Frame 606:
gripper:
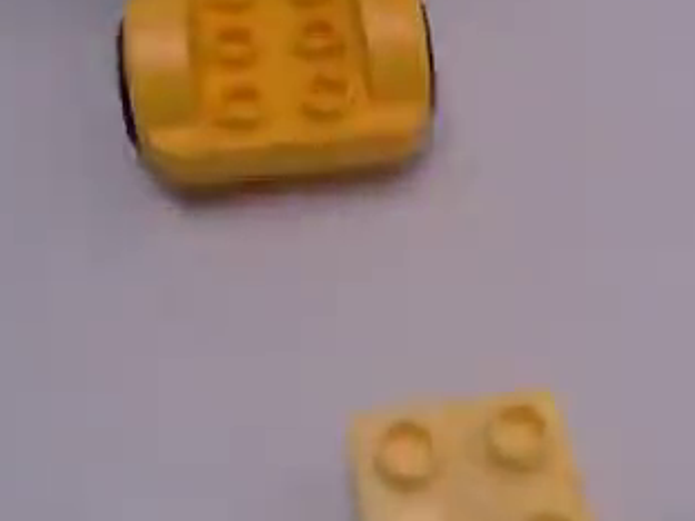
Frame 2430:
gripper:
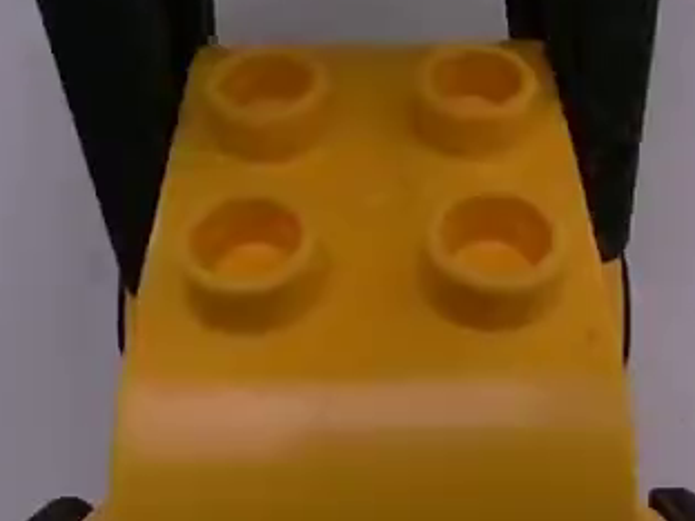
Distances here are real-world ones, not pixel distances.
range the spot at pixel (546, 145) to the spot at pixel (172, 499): 0.039 m
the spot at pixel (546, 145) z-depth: 0.070 m
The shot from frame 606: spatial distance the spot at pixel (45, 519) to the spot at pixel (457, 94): 0.118 m
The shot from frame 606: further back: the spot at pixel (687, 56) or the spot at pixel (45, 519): the spot at pixel (687, 56)
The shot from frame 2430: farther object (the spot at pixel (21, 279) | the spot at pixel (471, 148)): the spot at pixel (21, 279)
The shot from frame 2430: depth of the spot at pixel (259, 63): 0.078 m
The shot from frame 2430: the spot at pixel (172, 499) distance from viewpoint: 0.055 m
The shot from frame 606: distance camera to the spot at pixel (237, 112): 0.160 m
